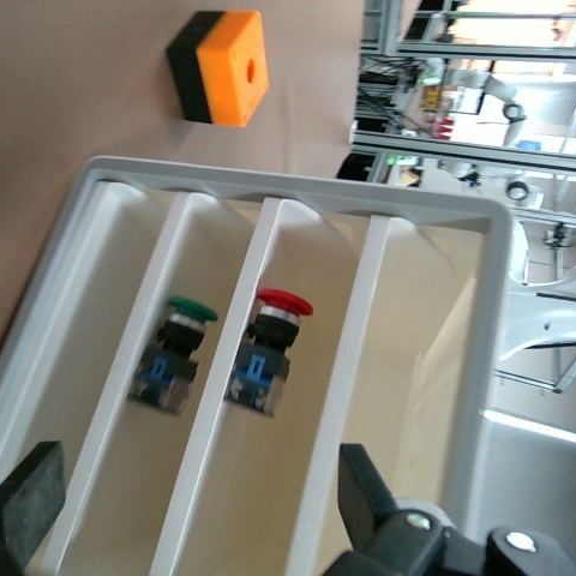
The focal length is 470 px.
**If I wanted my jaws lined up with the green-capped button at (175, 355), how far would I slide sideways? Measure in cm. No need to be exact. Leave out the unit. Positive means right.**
-3

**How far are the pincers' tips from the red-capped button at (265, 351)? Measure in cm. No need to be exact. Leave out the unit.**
12

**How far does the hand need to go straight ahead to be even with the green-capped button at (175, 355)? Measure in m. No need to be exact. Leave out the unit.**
0.15

